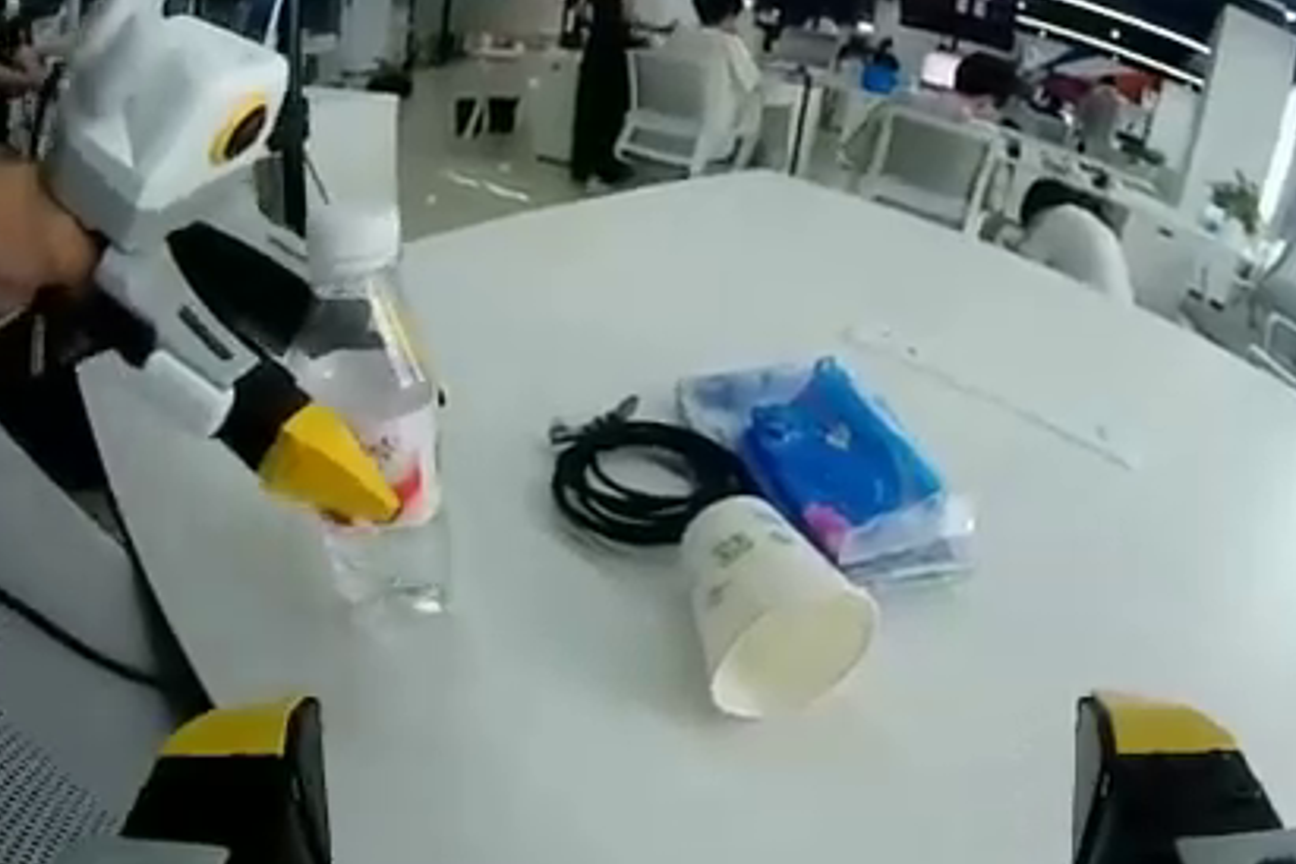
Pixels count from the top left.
[request] Consider two statements: the bottle @ (354, 354) is to the right of the paper cup @ (783, 622), and the bottle @ (354, 354) is to the left of the paper cup @ (783, 622). Which statement fails, the first claim or the second claim?
[reply] the first claim
[request] If you flipped this picture across its vertical axis, on which side of the bottle @ (354, 354) would the paper cup @ (783, 622) be: right or left?
[reply] left
[request] Sorting the bottle @ (354, 354) and the paper cup @ (783, 622) by pixel row counted from the top, smallest first, which ends up first in the list: the paper cup @ (783, 622) or the bottle @ (354, 354)?
[reply] the bottle
